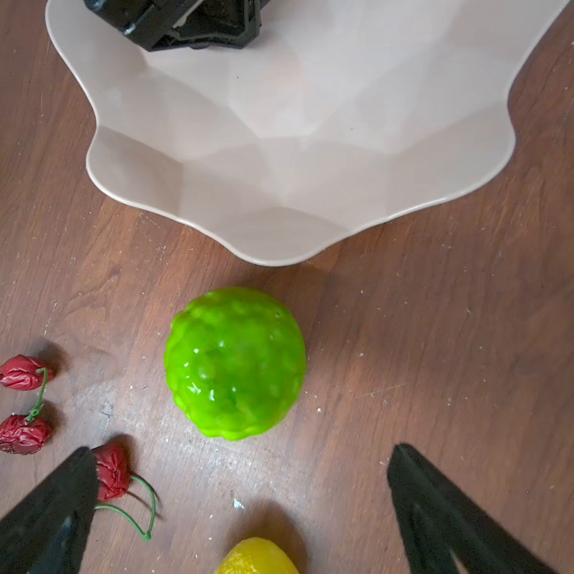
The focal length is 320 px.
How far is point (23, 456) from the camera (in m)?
0.236
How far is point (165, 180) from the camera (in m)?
0.186
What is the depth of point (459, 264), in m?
0.194
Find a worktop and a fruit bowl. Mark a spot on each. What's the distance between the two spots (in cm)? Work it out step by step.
Worktop: at (473, 348), depth ≈ 18.9 cm
Fruit bowl: at (298, 149), depth ≈ 21.0 cm
Gap in the image plane ≈ 15.4 cm
Depth gap = 21.0 − 18.9 = 2.1 cm
Total distance = √(gap in the image plane² + depth gap²) = √(15.4² + 2.1²) = 15.5 cm
